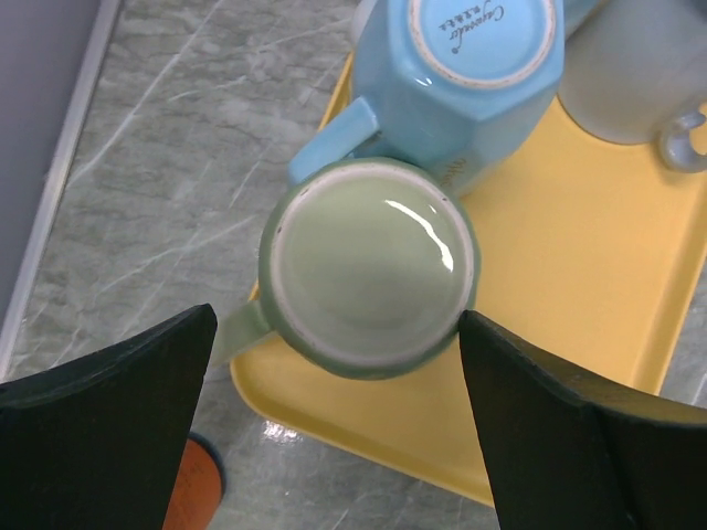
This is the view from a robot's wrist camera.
the spot at (108, 315) vs the spot at (162, 388) farther ... The spot at (108, 315)
farther target (the spot at (182, 511), the spot at (238, 444)) ... The spot at (238, 444)
the spot at (383, 500) depth from viewpoint ... 9.3 inches
the spot at (202, 430) range from camera ... 9.3 inches
sensor-to-spot at (475, 433) distance ... 9.3 inches
line length the spot at (383, 500) to the spot at (238, 444) ... 3.4 inches
